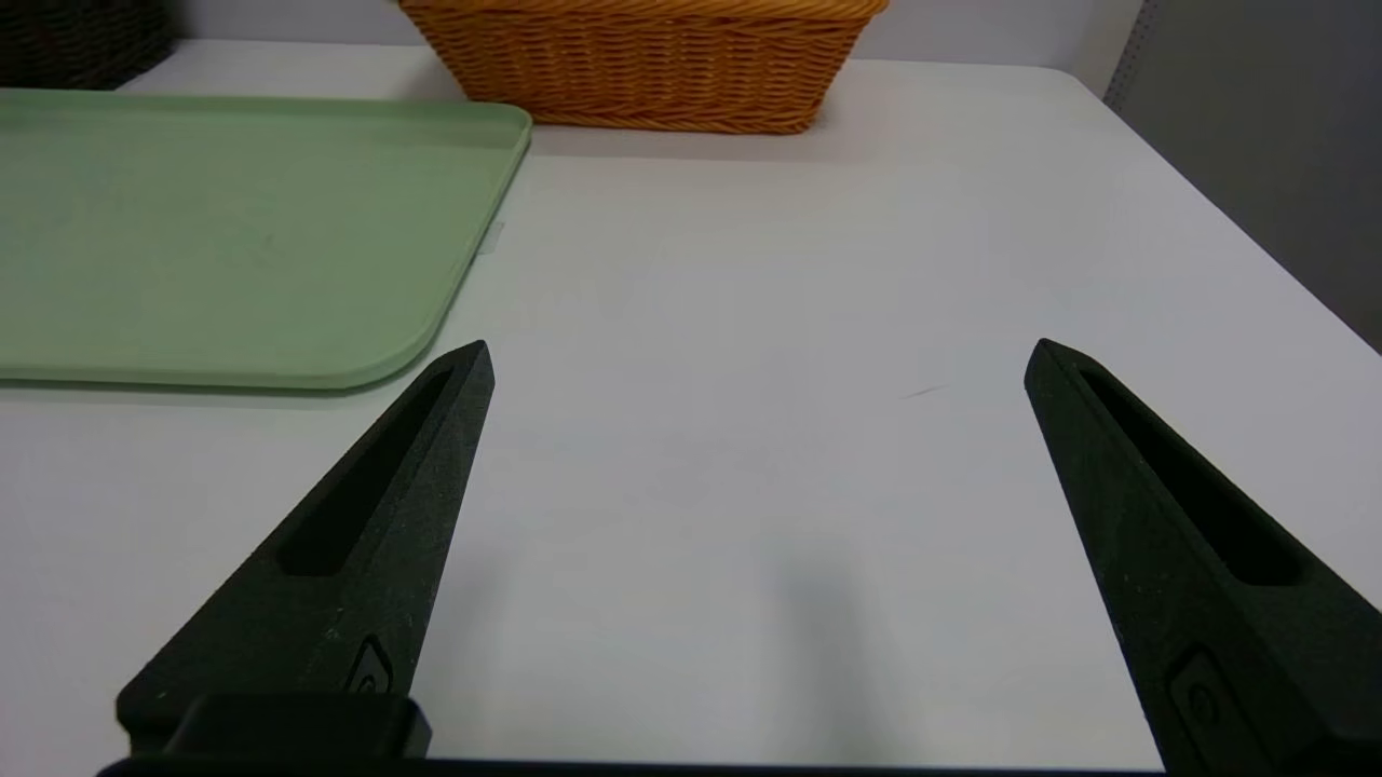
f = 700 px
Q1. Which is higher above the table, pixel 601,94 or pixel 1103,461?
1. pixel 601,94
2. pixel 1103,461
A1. 2.

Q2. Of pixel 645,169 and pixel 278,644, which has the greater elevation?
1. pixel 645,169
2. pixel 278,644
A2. 2.

